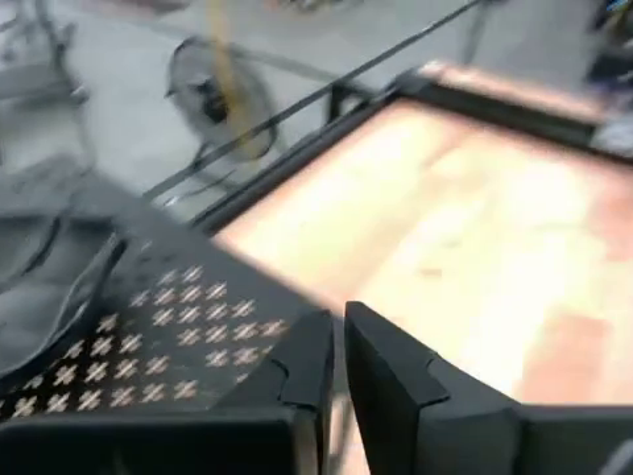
From where the camera is, is the spot at pixel (20, 152) the more distant one compared to the spot at pixel (603, 140)? Yes or no? -> Yes.
The spot at pixel (147, 133) is how far from the camera? -> It's about 2211 mm away.
Not the pixel distance, the real one: how far is the spot at pixel (464, 234) from the spot at pixel (470, 34)? -> My estimate is 3488 mm.
distance from camera to the spot at pixel (464, 234)? -> The camera is 446 mm from the spot at pixel (464, 234).
Where along the depth axis is the spot at pixel (488, 276), counting from the camera? -> Roughly 405 mm.
Report the point-to-point distance between the spot at pixel (414, 391) and the spot at pixel (20, 152). -> I'd say 2527 mm.
